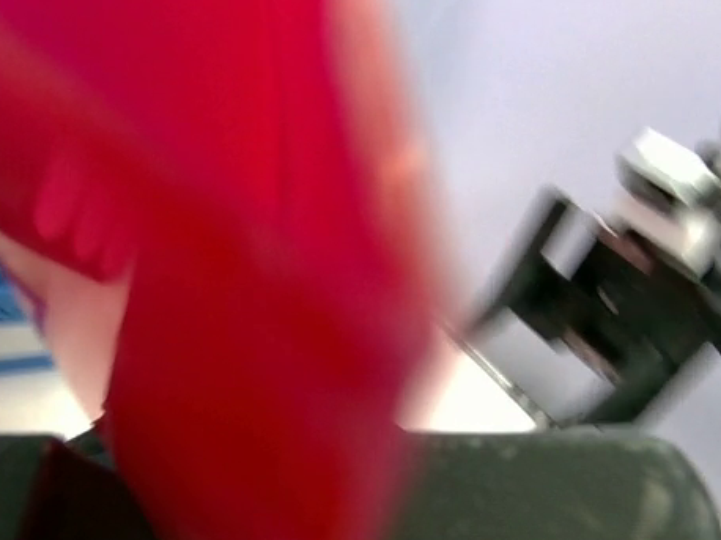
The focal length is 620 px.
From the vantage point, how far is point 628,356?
417 mm

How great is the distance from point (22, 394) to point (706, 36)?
75.3cm

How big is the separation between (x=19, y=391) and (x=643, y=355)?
48.3 centimetres

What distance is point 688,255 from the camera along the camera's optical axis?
15.00 inches

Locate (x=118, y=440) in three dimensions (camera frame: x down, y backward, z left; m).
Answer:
(0.022, -0.075, 0.031)

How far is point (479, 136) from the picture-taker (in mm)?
828

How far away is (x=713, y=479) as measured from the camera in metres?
0.851

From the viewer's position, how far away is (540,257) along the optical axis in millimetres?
432

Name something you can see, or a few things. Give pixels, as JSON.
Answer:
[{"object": "folder", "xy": [225, 199]}]

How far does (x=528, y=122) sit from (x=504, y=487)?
808 mm

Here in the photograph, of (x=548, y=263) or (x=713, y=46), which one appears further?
(x=713, y=46)

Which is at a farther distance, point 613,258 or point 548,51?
point 548,51

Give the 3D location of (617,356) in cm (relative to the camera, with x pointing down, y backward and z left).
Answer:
(5.7, -42.5, -16.8)

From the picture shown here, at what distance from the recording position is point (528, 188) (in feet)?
2.695

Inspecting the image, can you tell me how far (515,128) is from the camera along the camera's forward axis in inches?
31.58

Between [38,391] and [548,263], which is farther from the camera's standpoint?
[38,391]

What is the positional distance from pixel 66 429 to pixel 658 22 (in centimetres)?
71.9

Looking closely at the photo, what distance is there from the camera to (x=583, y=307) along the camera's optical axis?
43.8 cm
